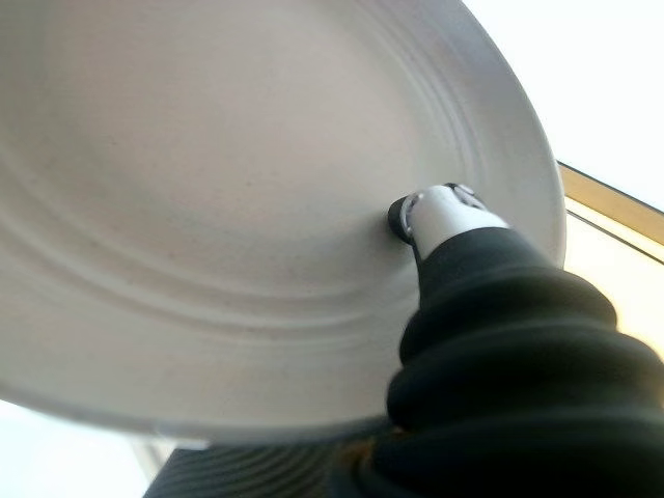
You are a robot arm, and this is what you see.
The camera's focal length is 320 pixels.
So how far away from us is pixel (430, 72) in this picture? Use inches. Tell me briefly.
The camera is 6.1 inches from pixel (430, 72).
